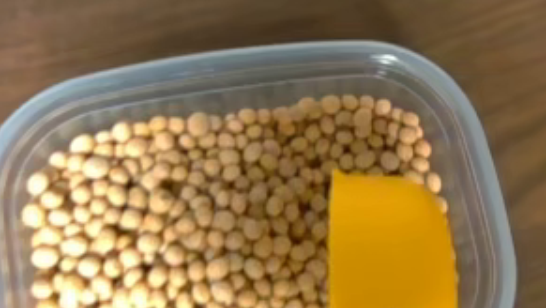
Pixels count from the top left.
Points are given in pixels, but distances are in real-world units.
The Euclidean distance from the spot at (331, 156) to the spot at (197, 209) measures two inches.
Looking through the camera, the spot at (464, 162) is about eight inches away.
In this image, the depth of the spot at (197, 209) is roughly eight inches.
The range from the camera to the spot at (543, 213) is eleven inches.
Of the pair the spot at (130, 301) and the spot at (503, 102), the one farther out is the spot at (503, 102).
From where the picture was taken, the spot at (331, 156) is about nine inches away.
